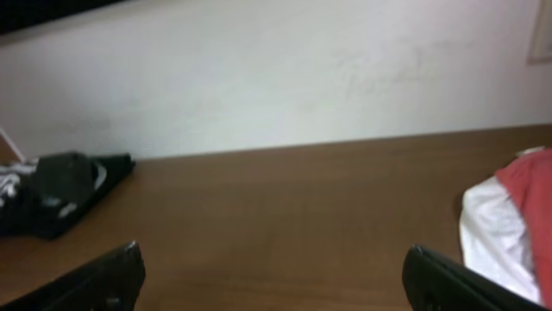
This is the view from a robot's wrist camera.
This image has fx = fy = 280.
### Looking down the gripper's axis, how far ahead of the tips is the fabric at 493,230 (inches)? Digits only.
8.7

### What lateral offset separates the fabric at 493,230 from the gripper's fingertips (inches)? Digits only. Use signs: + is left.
-11.4

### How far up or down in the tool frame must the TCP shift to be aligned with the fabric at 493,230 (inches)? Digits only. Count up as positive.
-6.8

